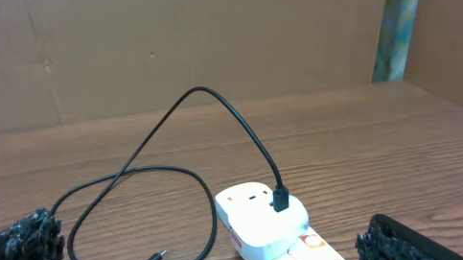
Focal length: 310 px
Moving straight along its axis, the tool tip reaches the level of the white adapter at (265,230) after 129 mm.
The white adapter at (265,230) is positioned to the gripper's right.
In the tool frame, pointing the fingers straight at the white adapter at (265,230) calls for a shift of 40 mm to the right and 129 mm down.
